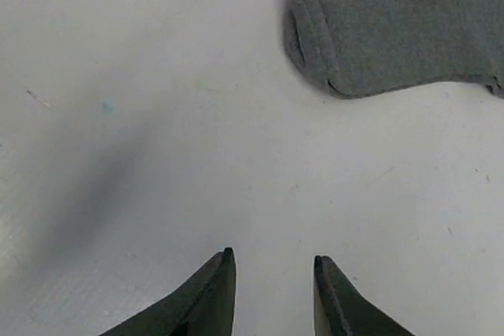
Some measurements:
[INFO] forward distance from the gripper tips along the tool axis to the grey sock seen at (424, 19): 25.2 centimetres
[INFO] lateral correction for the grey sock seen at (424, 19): 9.7 centimetres to the right
